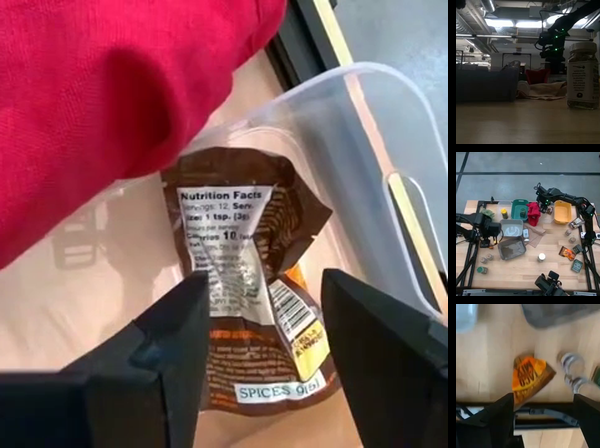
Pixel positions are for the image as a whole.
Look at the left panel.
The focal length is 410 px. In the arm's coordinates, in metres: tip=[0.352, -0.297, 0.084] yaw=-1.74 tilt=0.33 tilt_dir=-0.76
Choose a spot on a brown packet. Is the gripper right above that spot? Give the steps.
Brown packet: at (243, 286)
Going straight down, the gripper lands at: (219, 254)
Error right in the picture ~ 0.010 m
Error up in the picture ~ -0.013 m
Picture right, in the arm's axes = (cos(yaw), sin(yaw)) = (cos(-1.74), sin(-1.74)) = (-0.168, -0.986)
Picture up, in the arm's axes = (-sin(yaw), cos(yaw)) = (0.986, -0.168)
Move = error right * picture right + error up * picture up = 0.010 * (-0.168, -0.986) + (-0.013) * (0.986, -0.168) = (-0.014, -0.008) m
Target = tip + move = (0.352, -0.297) + (-0.014, -0.008) = (0.338, -0.305) m
Length of the move = sqrt((-0.014)**2 + (-0.008)**2) = 0.016 m
Lined up (within 0.02 m)? 0.016 < 0.02, so yes
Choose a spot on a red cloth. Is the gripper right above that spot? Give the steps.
Red cloth: at (12, 112)
Going straight down, the gripper lands at: (219, 254)
Error right in the picture ~ -0.056 m
Error up in the picture ~ 0.044 m
Picture right, in the arm's axes = (cos(yaw), sin(yaw)) = (cos(-1.74), sin(-1.74)) = (-0.168, -0.986)
Picture up, in the arm's axes = (-sin(yaw), cos(yaw)) = (0.986, -0.168)
Move = error right * picture right + error up * picture up = -0.056 * (-0.168, -0.986) + 0.044 * (0.986, -0.168) = (0.053, 0.048) m
Target = tip + move = (0.352, -0.297) + (0.053, 0.048) = (0.405, -0.249) m
Length of the move = sqrt(0.053**2 + 0.048**2) = 0.072 m
Lined up (within 0.02 m)? 0.072 >= 0.02, so no
